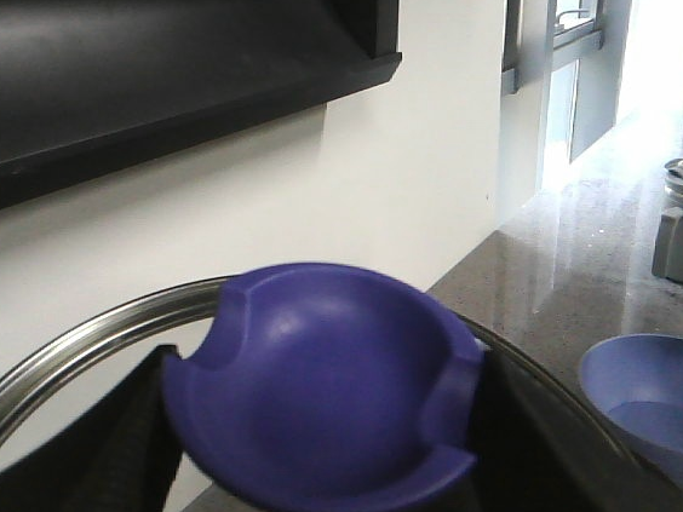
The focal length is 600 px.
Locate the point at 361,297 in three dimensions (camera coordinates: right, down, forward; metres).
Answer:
(0.004, 0.009, 0.126)

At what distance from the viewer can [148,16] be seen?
326 mm

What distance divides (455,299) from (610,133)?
2.552ft

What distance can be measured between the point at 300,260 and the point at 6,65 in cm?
30.7

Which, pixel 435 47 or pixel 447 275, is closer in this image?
pixel 435 47

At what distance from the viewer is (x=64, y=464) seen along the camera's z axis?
0.073 m

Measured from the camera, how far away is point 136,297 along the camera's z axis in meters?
0.399

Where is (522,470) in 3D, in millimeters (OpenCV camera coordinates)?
(27, 32, 92)

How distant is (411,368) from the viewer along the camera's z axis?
0.114 meters

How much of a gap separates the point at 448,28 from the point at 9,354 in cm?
53.5

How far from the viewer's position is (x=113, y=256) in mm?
378

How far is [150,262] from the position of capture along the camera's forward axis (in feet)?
1.320

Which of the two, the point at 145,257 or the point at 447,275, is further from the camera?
the point at 447,275

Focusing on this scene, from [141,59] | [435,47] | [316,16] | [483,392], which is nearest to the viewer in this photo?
[483,392]

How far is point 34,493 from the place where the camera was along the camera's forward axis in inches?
2.63

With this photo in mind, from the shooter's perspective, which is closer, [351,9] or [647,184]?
[351,9]

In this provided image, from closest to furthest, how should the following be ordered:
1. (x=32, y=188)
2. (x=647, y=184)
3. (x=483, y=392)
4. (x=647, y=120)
(x=483, y=392) < (x=32, y=188) < (x=647, y=184) < (x=647, y=120)

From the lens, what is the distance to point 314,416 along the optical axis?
10.7cm

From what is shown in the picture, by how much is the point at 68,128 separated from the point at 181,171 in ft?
0.429

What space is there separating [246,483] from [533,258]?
78.1cm

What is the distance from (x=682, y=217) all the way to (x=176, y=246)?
1.918 feet

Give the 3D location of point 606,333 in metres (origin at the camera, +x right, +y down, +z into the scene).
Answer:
(0.286, 0.083, 0.663)

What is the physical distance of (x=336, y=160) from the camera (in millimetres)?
544
